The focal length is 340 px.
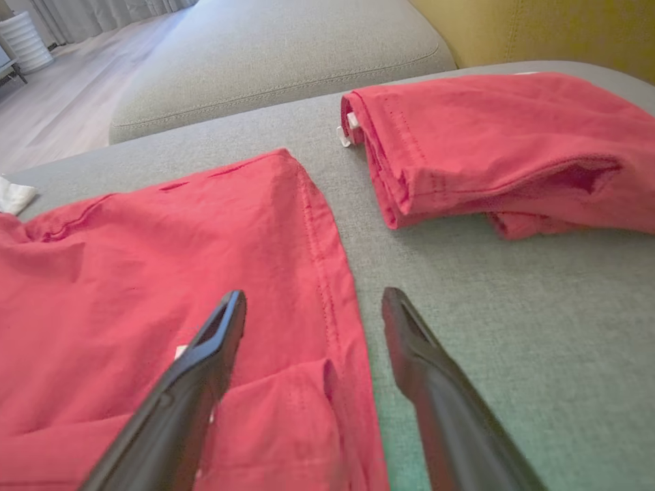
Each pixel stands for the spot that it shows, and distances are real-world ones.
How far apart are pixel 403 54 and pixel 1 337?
0.53 meters

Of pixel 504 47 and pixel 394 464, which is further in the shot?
pixel 504 47

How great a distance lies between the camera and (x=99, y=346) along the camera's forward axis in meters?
0.15

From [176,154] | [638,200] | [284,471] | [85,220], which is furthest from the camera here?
[176,154]

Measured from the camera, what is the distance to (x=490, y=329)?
146 mm

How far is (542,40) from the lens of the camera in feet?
1.40

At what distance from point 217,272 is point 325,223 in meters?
0.07

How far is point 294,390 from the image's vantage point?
127 mm

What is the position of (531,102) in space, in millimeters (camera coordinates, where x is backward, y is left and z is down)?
(-184, -106, -74)

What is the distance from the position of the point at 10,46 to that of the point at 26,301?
3377 millimetres

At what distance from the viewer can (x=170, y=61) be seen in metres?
0.57

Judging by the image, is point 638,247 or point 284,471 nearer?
point 284,471

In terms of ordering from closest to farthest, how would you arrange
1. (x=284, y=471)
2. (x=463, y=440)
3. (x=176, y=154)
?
(x=463, y=440)
(x=284, y=471)
(x=176, y=154)

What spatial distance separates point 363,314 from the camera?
0.516 ft

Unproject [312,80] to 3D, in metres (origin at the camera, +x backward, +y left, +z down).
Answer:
(-0.480, 0.022, -0.227)

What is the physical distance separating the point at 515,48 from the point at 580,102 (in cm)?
30.5

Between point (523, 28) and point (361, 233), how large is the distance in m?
0.41

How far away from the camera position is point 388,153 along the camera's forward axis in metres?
0.17

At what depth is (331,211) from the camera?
0.678 feet

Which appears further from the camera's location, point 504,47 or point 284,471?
point 504,47

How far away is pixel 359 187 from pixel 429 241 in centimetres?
6.1

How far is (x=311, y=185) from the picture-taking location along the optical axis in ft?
0.71

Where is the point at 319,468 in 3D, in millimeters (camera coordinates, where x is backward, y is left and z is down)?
(-110, 3, 78)
